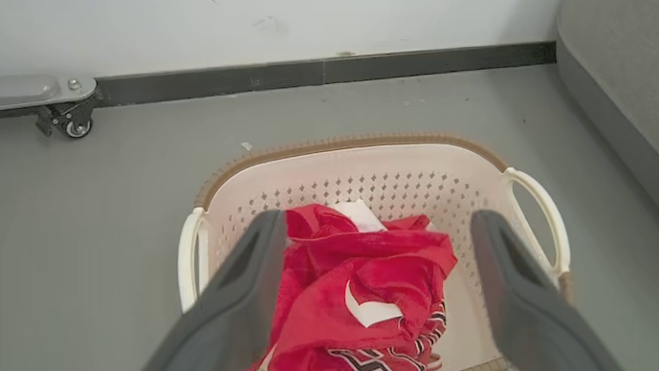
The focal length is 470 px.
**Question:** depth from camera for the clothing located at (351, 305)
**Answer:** around 37.8 cm

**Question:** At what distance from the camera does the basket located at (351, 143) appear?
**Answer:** around 43.6 cm

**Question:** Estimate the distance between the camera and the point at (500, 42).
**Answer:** around 72.3 cm

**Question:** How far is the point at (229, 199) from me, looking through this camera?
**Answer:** around 42.6 cm

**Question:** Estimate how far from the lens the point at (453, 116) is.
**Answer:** around 68.8 cm

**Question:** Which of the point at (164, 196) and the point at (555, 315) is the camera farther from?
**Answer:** the point at (164, 196)

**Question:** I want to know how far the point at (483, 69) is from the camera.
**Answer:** around 75.7 cm

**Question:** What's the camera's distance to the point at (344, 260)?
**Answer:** around 42.4 cm

